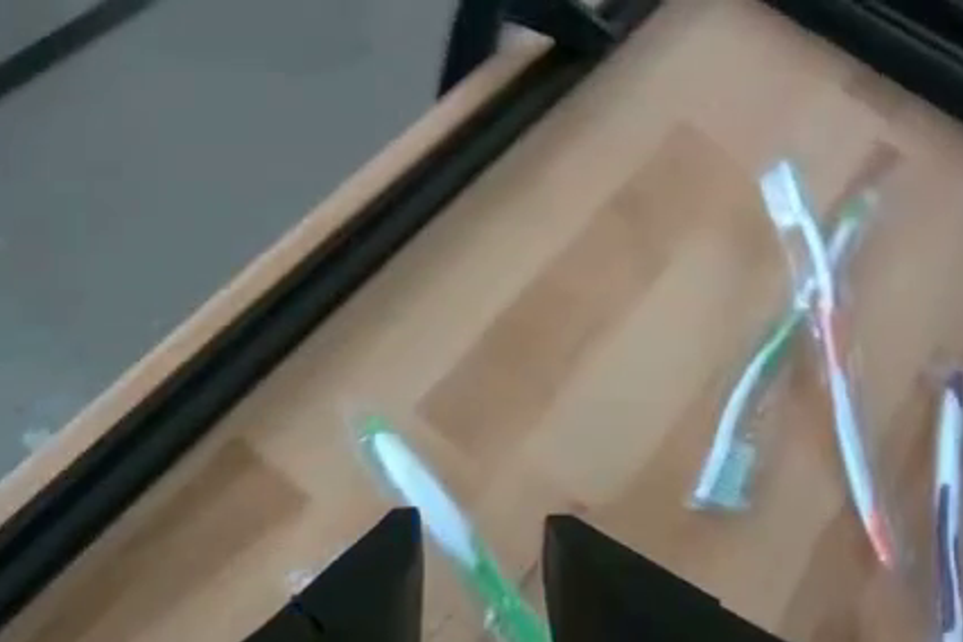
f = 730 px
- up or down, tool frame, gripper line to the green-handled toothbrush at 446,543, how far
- Jog 81 millimetres down.
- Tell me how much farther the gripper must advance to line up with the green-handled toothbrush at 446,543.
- Approx. 140 millimetres.
